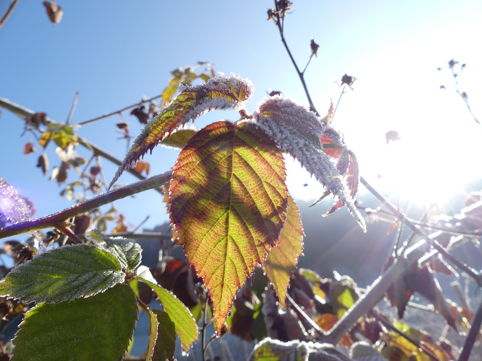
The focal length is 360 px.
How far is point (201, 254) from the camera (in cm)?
11.8
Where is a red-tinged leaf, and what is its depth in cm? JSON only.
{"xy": [228, 206], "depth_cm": 12.1}
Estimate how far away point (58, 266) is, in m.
0.124
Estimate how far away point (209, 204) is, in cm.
12.0
